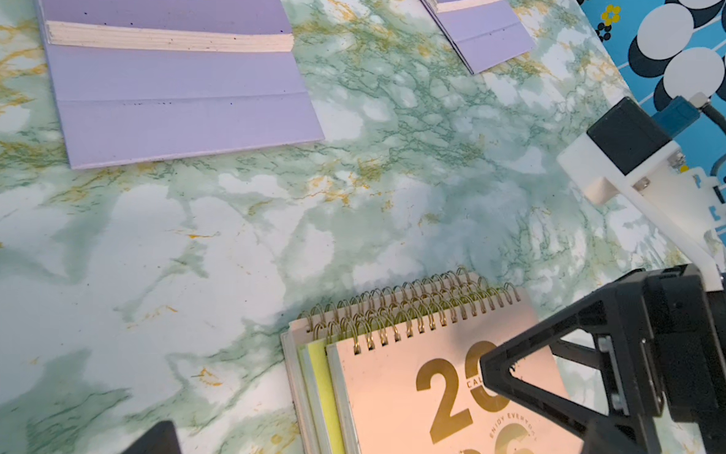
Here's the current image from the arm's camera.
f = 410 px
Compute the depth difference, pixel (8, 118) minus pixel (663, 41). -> Close to -16.8 inches.
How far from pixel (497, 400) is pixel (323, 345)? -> approx 4.3 inches
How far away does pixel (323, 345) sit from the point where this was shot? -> That's 8.6 inches.
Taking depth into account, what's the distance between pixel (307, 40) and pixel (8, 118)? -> About 8.0 inches.
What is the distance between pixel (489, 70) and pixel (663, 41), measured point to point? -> Best guess: 16.2 inches.
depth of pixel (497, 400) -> Looks like 9.6 inches.
